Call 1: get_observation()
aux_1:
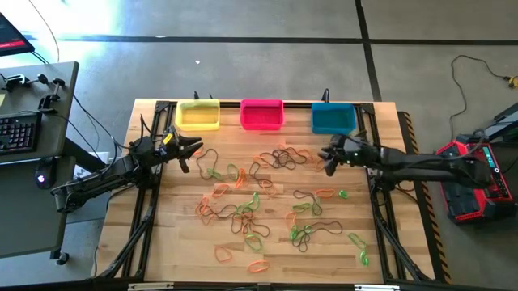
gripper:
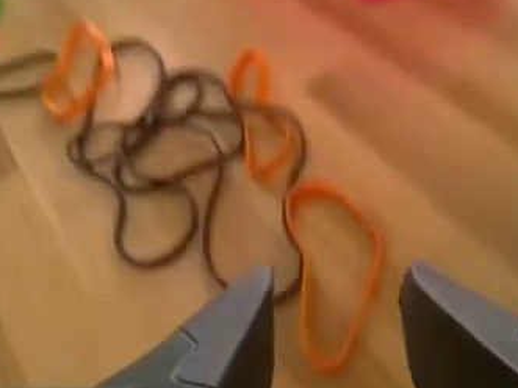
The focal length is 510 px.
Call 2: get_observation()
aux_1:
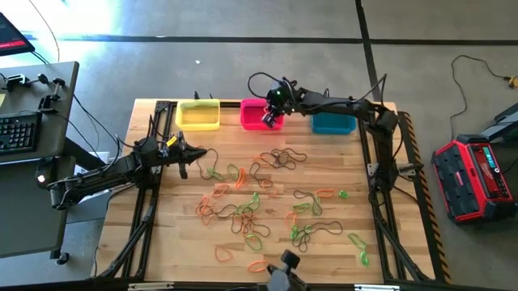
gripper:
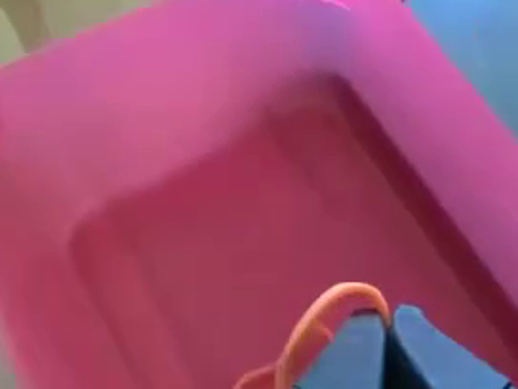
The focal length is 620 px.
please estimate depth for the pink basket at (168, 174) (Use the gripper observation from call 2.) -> 222 mm.
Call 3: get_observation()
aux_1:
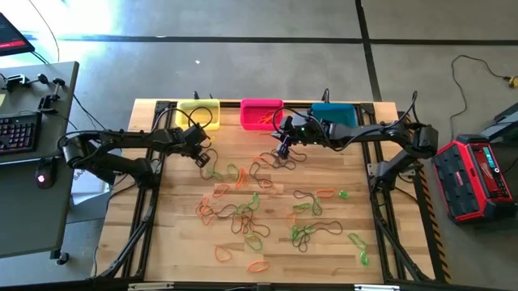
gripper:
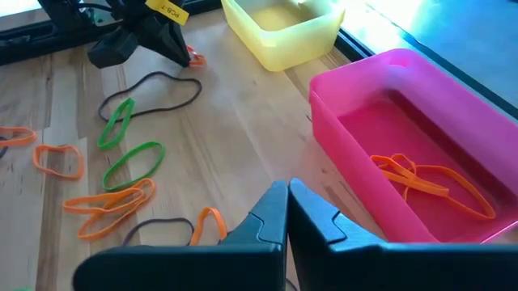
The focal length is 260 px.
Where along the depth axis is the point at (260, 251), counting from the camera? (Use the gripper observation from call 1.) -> 209 mm.
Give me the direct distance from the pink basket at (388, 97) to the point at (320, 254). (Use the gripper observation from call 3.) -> 301 mm.
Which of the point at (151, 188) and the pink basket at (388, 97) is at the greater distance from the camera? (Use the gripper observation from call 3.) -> The pink basket at (388, 97).
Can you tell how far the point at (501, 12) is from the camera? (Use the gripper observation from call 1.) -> 253 mm.
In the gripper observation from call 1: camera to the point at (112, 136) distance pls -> 266 mm.
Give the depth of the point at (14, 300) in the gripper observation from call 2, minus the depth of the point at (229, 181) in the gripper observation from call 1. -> -83 mm.
